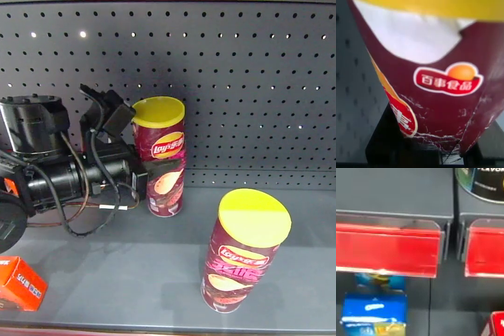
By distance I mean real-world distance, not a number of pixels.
As the crow flies, point (485, 320) to point (371, 323) is 22cm.
In this photo, of point (409, 173) and point (485, 320), the more distant one is point (485, 320).
Point (416, 334) sits 57cm from the camera.
Between point (415, 290) and point (355, 295), the one more in the foreground is point (355, 295).
Looking through the camera, point (351, 309) is about 48cm away.
From where the picture was taken, point (371, 323) is about 47cm away.
